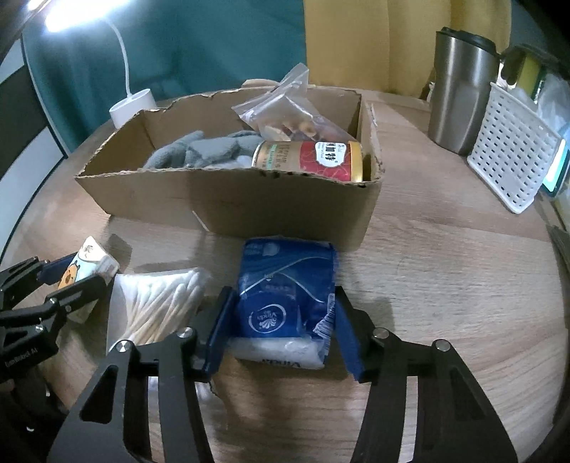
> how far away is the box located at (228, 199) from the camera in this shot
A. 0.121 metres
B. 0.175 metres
A
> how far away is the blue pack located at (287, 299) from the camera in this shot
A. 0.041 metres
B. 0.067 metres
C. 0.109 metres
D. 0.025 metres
C
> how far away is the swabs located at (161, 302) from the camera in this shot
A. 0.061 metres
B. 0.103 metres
B
